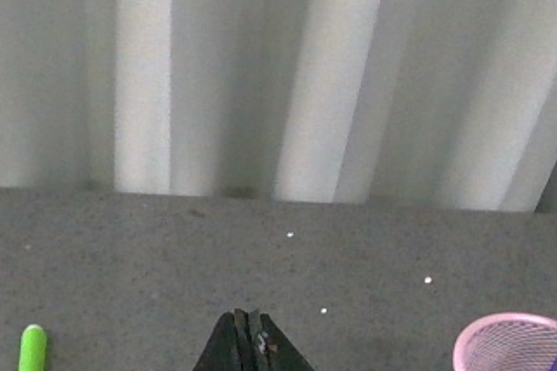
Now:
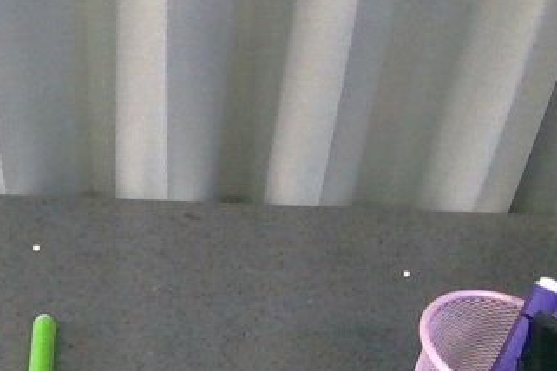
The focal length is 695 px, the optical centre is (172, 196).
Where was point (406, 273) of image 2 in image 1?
[428, 279]
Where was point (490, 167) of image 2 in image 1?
[519, 163]
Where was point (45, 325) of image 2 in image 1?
[36, 337]
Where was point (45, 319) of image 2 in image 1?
[36, 331]
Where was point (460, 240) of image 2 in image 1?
[485, 242]
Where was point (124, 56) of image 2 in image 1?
[124, 39]
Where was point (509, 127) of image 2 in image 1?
[542, 121]
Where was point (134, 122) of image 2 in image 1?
[135, 110]
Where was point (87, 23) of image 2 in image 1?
[85, 2]
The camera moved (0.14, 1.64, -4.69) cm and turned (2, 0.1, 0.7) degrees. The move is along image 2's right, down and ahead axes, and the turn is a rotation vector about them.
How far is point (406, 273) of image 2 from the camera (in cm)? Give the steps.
Match in image 1: (428, 279)
Lens distortion: small
Without the rotation = (428, 279) rotated by (-2, -0.1, -0.7) degrees = (429, 301)
Parallax in y = 301 - 273 = 28 px
Pixels from centre = 301 - 196 = 105 px
Depth = (focal length * move down - pixels from centre * move ahead) / parallax = (695 * 1.64 - 105 * (-4.69)) / 28 = (1139.8 - (-492.45)) / 28 = 1632.25 / 28 = 58.3 cm
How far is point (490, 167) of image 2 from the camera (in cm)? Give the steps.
Match in image 1: (519, 163)
Lens distortion: small
Without the rotation = (519, 163) rotated by (-2, -0.1, -0.7) degrees = (517, 183)
Parallax in x = 517 - 490 = 27 px
Pixels from centre = 517 - 172 = 345 px
Depth = (focal length * move right - pixels from centre * move ahead) / parallax = (695 * 0.14 - 345 * (-4.69)) / 27 = (97.3 - (-1618.05)) / 27 = 1715.35 / 27 = 63.5 cm
